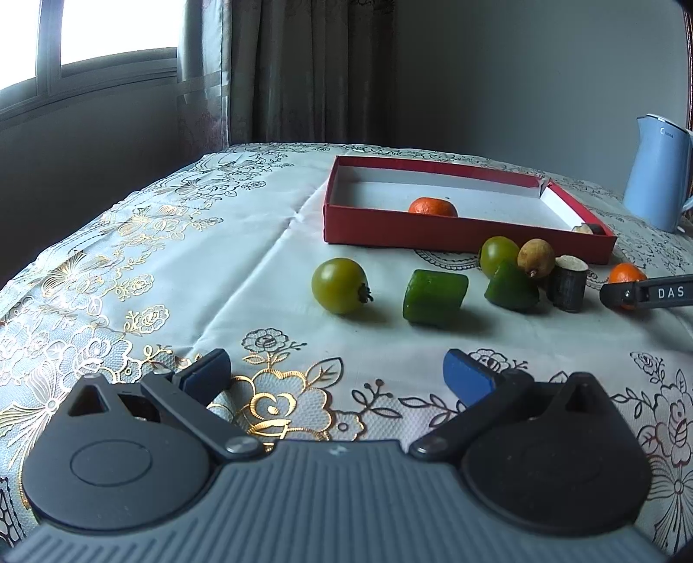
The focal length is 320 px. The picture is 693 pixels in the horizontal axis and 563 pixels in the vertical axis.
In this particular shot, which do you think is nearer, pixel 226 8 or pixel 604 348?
pixel 604 348

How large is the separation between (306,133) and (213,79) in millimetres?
336

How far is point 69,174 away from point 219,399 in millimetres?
769

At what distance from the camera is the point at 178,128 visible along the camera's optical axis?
720 mm

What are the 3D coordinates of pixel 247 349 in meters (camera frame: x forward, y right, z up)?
(0.165, -0.048, -0.041)

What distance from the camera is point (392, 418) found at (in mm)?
128

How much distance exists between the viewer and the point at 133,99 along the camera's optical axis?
24.01 inches

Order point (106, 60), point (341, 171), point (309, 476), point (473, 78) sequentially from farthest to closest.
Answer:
point (473, 78), point (106, 60), point (341, 171), point (309, 476)

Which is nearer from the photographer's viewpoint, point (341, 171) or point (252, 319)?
point (252, 319)

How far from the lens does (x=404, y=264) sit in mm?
250

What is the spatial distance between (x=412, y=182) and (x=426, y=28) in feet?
3.629

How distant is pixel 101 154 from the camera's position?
59.5 centimetres

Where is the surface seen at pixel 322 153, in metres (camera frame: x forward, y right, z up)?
(0.567, -0.027, 0.223)

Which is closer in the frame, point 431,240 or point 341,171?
point 431,240

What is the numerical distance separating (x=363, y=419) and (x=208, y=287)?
0.473ft

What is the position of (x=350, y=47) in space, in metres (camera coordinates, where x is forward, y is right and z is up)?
(1.006, 0.049, 0.859)

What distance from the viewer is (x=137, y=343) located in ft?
0.530

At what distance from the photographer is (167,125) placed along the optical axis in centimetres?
71.1

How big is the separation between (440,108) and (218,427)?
137.9cm

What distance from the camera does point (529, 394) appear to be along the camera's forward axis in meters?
0.079

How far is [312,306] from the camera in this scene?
202 millimetres

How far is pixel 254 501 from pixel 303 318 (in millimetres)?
148

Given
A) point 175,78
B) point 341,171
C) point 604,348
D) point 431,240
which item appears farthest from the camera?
point 175,78
